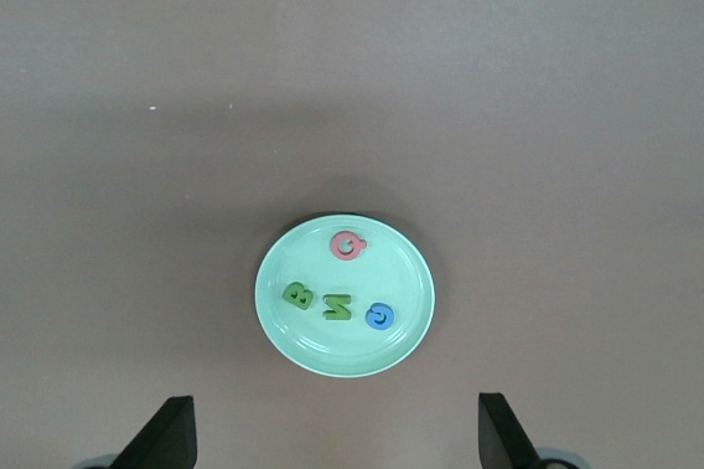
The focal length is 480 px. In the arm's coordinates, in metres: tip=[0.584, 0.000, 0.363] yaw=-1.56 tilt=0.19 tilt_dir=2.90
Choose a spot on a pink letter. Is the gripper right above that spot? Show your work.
Pink letter: at (350, 246)
Going straight down, the gripper lands at: (370, 182)
Offset right in the picture ~ -0.023 m
Offset up in the picture ~ -0.071 m
Picture right, in the arm's axes = (cos(yaw), sin(yaw)) = (cos(-1.56), sin(-1.56)) = (0.011, -1.000)
Picture up, in the arm's axes = (-sin(yaw), cos(yaw)) = (1.000, 0.011)
Move = offset right * picture right + offset up * picture up = -0.023 * (0.011, -1.000) + (-0.071) * (1.000, 0.011) = (-0.071, 0.022) m
Goal = tip + move = (0.584, 0.000) + (-0.071, 0.022) = (0.513, 0.022) m
Length of the move = sqrt((-0.071)**2 + 0.022**2) = 0.074 m
Lined up (within 0.02 m)? 0.074 >= 0.02, so no
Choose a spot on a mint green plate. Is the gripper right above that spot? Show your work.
Mint green plate: at (285, 267)
Going straight down, the gripper lands at: (370, 182)
Offset right in the picture ~ -0.096 m
Offset up in the picture ~ -0.095 m
Picture right, in the arm's axes = (cos(yaw), sin(yaw)) = (cos(-1.56), sin(-1.56)) = (0.011, -1.000)
Picture up, in the arm's axes = (-sin(yaw), cos(yaw)) = (1.000, 0.011)
Move = offset right * picture right + offset up * picture up = -0.096 * (0.011, -1.000) + (-0.095) * (1.000, 0.011) = (-0.096, 0.095) m
Goal = tip + move = (0.584, 0.000) + (-0.096, 0.095) = (0.488, 0.095) m
Length of the move = sqrt((-0.096)**2 + 0.095**2) = 0.135 m
Lined up (within 0.02 m)? 0.135 >= 0.02, so no
